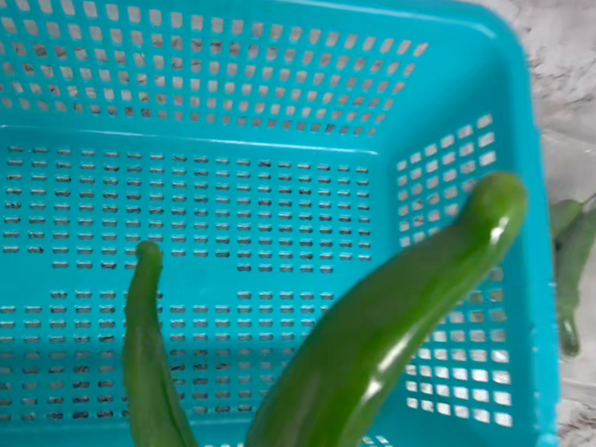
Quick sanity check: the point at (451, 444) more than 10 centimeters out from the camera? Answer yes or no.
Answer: yes
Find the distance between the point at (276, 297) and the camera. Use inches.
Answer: 11.4 inches
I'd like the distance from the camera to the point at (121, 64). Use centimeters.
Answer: 24.3 centimeters
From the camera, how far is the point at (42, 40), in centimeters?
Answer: 22.2 centimeters
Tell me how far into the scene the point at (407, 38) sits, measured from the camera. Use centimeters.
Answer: 25.5 centimeters
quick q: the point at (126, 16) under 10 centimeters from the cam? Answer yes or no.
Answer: no
